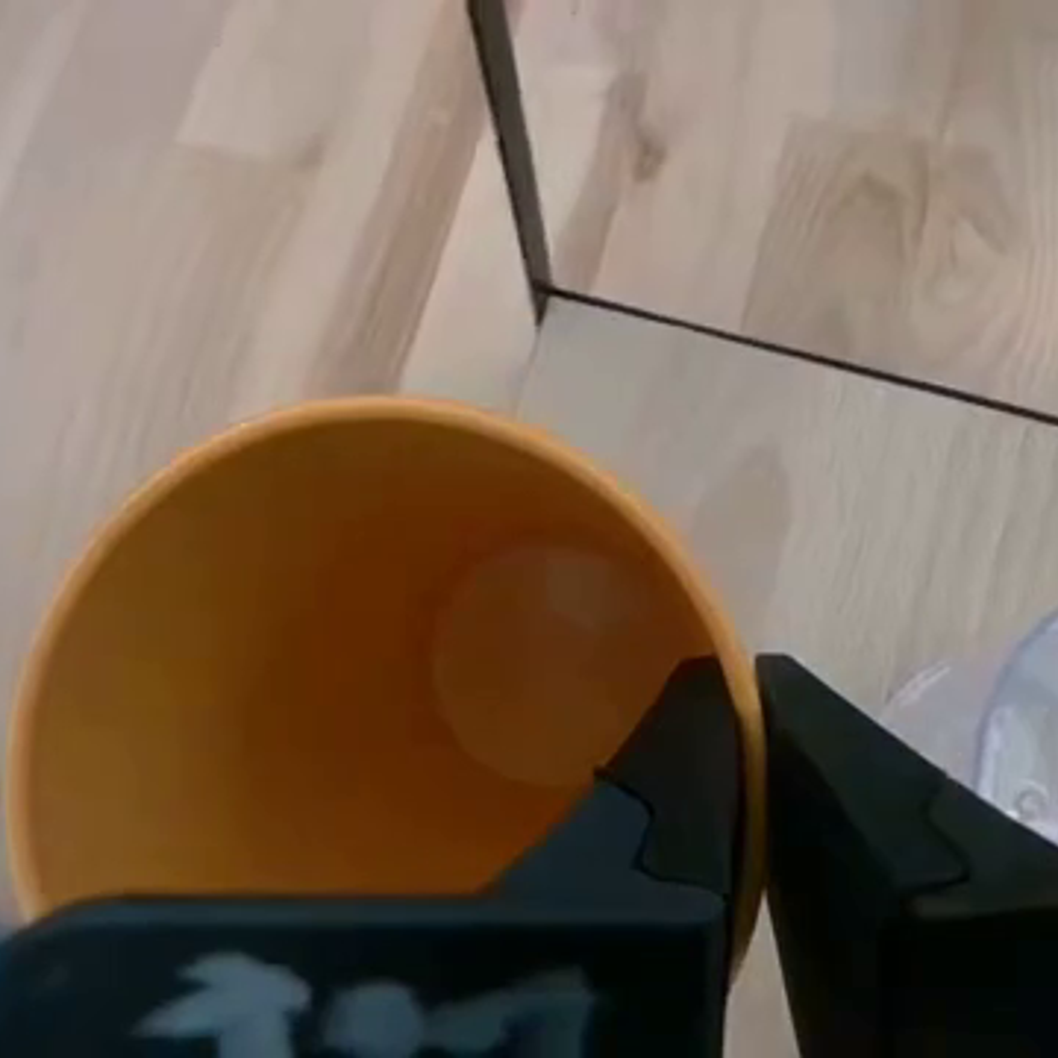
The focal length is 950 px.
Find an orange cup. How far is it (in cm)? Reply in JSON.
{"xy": [377, 621], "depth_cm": 14.2}
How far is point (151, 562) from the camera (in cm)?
10.2
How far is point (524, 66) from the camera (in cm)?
29.6
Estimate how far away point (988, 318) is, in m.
0.274
